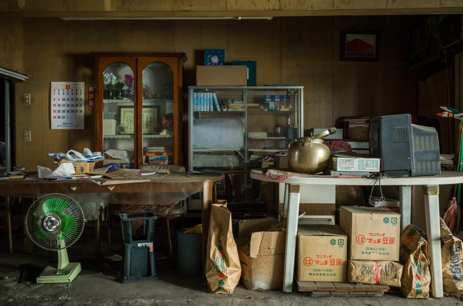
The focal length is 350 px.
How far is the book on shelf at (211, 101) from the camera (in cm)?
416.0
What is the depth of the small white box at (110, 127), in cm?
412.1
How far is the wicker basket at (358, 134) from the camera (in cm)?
419.9
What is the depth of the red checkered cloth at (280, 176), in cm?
208.6
